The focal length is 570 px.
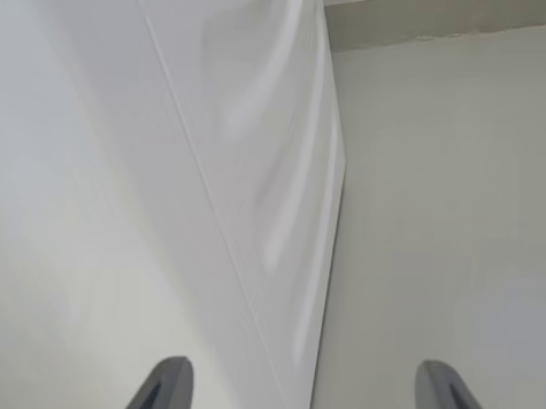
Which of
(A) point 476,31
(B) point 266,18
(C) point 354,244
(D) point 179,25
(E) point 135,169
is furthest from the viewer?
(A) point 476,31

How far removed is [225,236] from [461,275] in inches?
11.09

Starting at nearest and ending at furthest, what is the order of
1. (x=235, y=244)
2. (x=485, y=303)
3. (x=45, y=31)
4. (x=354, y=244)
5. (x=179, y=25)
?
(x=45, y=31) < (x=179, y=25) < (x=235, y=244) < (x=485, y=303) < (x=354, y=244)

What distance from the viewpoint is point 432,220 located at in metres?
0.530

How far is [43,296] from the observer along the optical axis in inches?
8.73

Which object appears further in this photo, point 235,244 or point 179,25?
point 235,244

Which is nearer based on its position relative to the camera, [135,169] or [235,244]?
[135,169]

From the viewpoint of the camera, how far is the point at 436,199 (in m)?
0.550

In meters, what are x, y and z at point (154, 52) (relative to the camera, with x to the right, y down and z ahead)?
(-0.041, -0.053, 0.205)

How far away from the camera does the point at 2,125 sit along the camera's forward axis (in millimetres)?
171

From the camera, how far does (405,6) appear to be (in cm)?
78.6

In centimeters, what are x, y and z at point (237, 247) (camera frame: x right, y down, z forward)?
(-1.7, 2.1, 27.2)

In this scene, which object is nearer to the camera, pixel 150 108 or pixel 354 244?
pixel 150 108

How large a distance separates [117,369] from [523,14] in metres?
0.734

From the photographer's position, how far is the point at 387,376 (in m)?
0.407

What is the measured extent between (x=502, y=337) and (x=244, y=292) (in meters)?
0.237

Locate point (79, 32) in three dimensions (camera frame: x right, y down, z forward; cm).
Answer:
(-5.3, -4.7, 16.3)

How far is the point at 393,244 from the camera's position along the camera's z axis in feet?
1.687

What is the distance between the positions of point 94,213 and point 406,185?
1.431 ft

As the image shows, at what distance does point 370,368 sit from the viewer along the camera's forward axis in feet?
1.362

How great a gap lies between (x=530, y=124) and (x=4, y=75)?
1.892 feet

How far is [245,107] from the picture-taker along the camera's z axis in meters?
0.295

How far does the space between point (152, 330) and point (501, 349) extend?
11.35 inches
